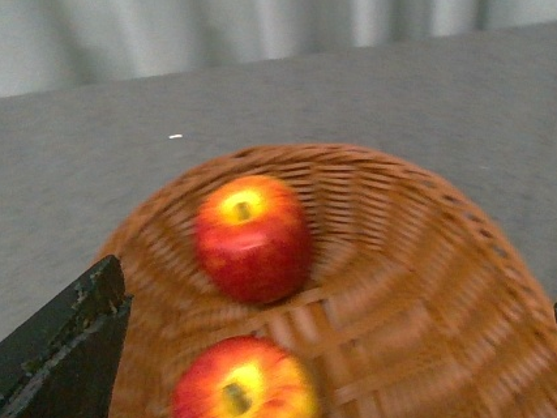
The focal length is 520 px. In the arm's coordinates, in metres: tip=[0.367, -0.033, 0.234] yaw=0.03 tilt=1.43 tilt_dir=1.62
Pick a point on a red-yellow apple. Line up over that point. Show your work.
Red-yellow apple: pixel (245, 401)
Where the gripper would land: below the picture
Error right in the picture ≈ -0.042 m
Error up in the picture ≈ 0.043 m
Picture right, in the arm's axes = (cos(yaw), sin(yaw)) = (cos(0.03), sin(0.03)) = (1.000, 0.030)
Picture up, in the arm's axes = (-sin(yaw), cos(yaw)) = (-0.030, 1.000)
Move = error right × picture right + error up × picture up = -0.042 × (1.000, 0.030) + 0.043 × (-0.030, 1.000) = (-0.043, 0.042) m
Goal = tip + move = (0.367, -0.033) + (-0.043, 0.042) = (0.324, 0.009) m
Distance to move = √((-0.043)² + 0.042²) = 0.060 m
Lined up already (within 0.02 m)? 0.060 ≥ 0.02, so no
